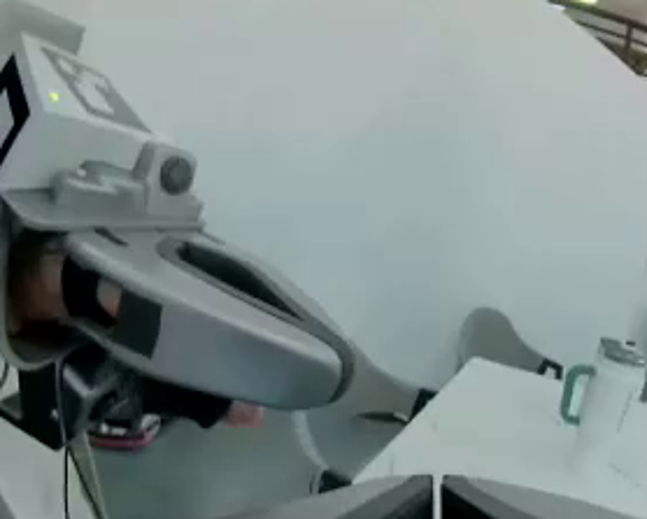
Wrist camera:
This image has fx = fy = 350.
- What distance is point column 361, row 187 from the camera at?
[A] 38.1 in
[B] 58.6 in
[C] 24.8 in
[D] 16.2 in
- [B]
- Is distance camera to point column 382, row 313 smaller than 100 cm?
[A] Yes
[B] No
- [B]
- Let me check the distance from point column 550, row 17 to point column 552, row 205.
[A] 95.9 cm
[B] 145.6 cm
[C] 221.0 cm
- [A]
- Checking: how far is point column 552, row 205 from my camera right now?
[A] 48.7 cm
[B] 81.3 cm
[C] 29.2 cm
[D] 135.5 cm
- [D]
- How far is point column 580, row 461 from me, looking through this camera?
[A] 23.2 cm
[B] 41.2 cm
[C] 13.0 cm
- [B]
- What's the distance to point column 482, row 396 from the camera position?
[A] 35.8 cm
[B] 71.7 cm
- [B]
